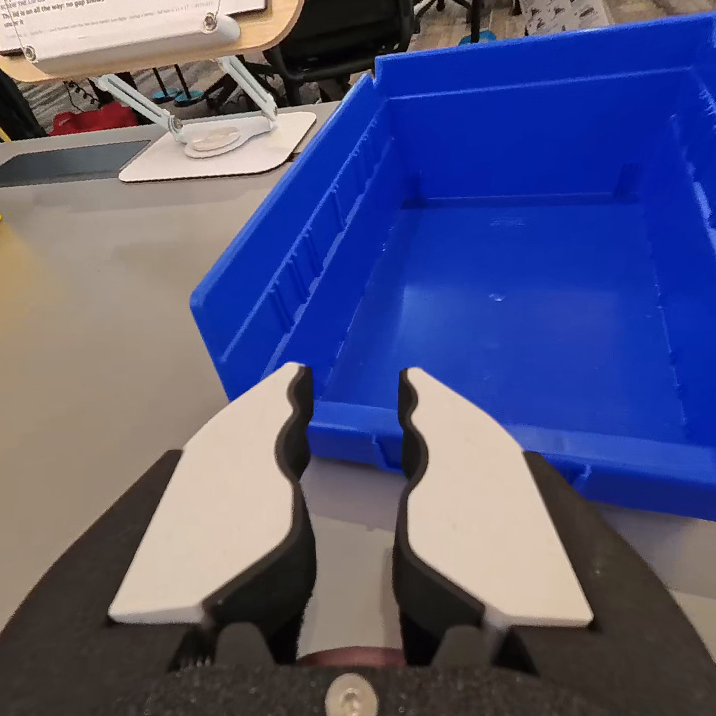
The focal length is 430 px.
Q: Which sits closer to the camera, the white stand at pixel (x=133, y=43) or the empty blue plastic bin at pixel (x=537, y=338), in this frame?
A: The empty blue plastic bin
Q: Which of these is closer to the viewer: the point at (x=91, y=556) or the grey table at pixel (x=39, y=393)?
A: The point at (x=91, y=556)
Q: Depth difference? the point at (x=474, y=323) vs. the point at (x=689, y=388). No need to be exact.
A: About 71 millimeters
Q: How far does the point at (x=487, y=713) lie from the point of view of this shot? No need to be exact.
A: About 44 millimeters
